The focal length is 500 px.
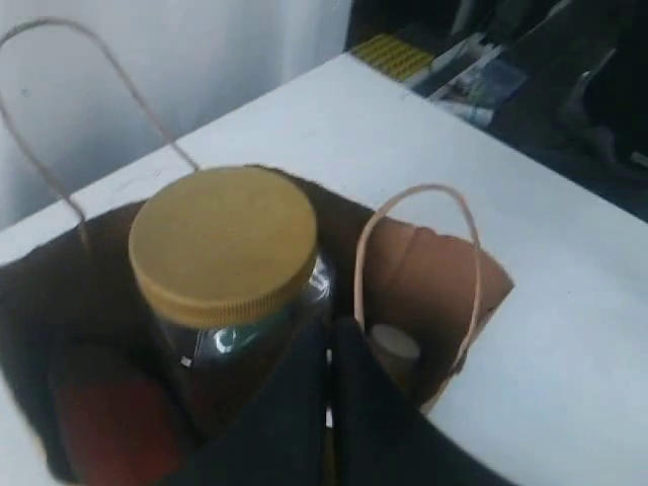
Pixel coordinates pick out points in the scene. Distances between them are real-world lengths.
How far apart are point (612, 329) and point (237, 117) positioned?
0.619 meters

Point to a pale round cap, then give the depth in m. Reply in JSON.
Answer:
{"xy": [394, 345], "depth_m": 0.354}

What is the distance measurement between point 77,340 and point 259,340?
112 millimetres

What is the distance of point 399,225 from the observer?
317mm

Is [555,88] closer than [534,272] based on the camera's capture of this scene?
No

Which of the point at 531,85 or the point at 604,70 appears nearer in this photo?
the point at 604,70

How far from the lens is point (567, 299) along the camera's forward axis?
627 mm

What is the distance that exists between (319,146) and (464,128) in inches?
10.87

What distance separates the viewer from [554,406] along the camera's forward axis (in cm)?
51.8

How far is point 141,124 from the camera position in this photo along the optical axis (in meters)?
0.754

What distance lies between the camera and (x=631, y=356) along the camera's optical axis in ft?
1.879

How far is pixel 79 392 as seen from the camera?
0.841 feet

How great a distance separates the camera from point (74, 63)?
62.0cm

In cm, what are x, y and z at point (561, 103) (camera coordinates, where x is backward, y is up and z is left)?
(-259.9, 60.2, -123.4)

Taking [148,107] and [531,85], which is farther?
[531,85]

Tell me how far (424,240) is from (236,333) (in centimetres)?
13.4

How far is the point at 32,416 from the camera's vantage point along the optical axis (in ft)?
0.679

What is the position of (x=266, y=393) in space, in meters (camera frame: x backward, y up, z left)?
(-0.083, -0.029, 0.009)
